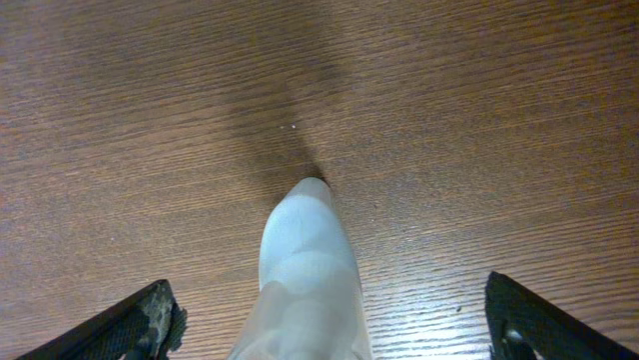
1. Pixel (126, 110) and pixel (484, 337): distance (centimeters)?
They're about 25.7 centimetres apart.
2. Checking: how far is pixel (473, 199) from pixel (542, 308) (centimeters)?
Best guess: 12.6 centimetres.
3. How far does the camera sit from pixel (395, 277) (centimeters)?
Close to 19.6 centimetres.
